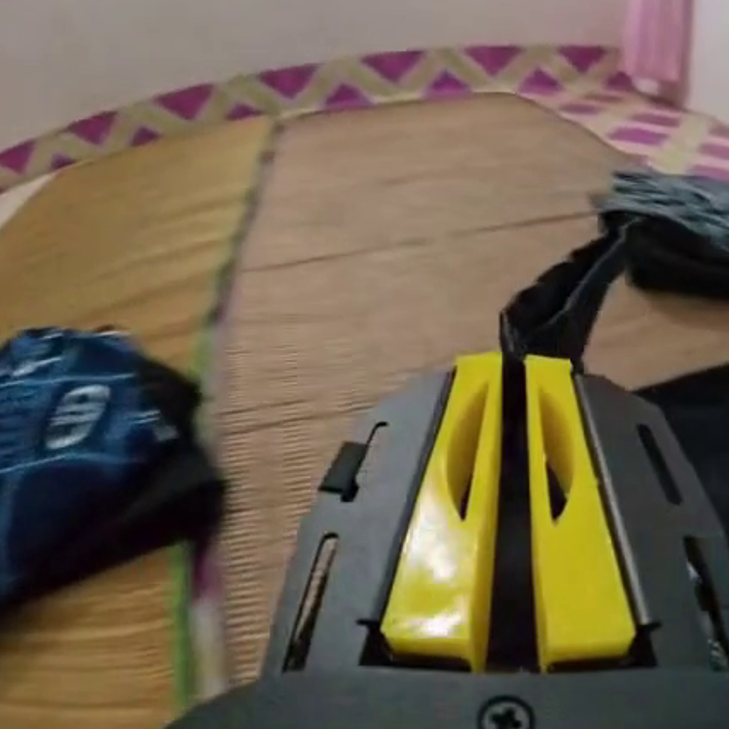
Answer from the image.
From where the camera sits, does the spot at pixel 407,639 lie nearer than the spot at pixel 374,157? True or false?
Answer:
true
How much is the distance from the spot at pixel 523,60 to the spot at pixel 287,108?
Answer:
approximately 1006 mm
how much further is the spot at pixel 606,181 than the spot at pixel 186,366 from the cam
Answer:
approximately 267 mm
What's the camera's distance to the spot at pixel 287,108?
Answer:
approximately 1815 mm
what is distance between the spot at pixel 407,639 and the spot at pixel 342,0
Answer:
approximately 2069 mm
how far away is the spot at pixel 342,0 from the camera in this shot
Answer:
approximately 1569 mm
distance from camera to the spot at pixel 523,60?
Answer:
approximately 1728 mm
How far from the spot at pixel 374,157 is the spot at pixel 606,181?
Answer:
approximately 582 mm
